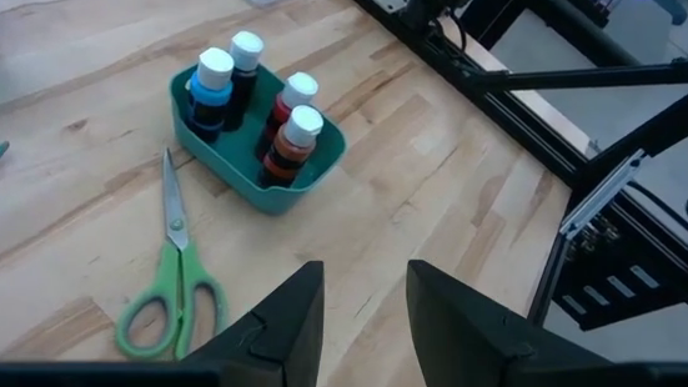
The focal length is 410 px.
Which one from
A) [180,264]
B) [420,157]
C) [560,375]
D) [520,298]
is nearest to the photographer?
[560,375]

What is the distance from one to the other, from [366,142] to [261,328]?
1.432 feet

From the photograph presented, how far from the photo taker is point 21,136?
321 mm

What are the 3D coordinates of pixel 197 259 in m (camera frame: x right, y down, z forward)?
(-0.119, 0.053, 0.324)

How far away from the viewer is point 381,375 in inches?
13.47

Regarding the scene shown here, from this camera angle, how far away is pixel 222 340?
62mm

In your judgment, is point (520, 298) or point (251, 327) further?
point (520, 298)

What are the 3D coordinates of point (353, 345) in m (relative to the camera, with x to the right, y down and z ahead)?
(0.008, 0.131, 0.347)

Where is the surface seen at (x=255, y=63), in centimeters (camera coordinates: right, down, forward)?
(-7.8, -11.4, 35.3)

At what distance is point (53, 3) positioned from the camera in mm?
407

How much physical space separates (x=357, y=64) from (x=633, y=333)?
1.831m

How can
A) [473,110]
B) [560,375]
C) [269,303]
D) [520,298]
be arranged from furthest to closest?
[473,110] > [520,298] > [269,303] > [560,375]

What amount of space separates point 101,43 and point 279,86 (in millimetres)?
190

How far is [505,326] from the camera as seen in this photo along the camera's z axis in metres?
0.069

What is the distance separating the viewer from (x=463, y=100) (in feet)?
2.100

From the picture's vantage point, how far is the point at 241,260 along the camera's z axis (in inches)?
13.56

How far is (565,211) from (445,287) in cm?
58.8

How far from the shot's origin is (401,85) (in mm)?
591

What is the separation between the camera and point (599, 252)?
0.659 metres

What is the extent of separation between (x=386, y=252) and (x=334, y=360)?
12.5cm

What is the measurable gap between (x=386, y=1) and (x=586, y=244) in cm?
51.4

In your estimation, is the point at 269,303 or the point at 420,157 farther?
the point at 420,157

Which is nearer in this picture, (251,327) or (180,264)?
(251,327)
